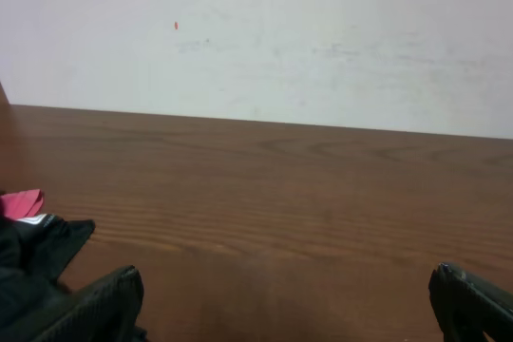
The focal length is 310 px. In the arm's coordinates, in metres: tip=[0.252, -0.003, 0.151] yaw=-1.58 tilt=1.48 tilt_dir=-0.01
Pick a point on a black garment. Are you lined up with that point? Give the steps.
Black garment: pixel (30, 246)
Where the gripper would land if it went straight down: below the image
Error right in the image ≈ -0.236 m
Error up in the image ≈ 0.150 m
Image right, in the arm's axes = (cos(yaw), sin(yaw)) = (cos(-1.58), sin(-1.58)) = (-0.009, -1.000)
Image up, in the arm's axes = (-sin(yaw), cos(yaw)) = (1.000, -0.009)
Move = error right × image right + error up × image up = -0.236 × (-0.009, -1.000) + 0.150 × (1.000, -0.009) = (0.152, 0.235) m
Goal = tip + move = (0.252, -0.003) + (0.152, 0.235) = (0.404, 0.232) m
Length of the move = √(0.152² + 0.235²) = 0.280 m
Lined up (within 0.02 m)? 0.280 ≥ 0.02, so no
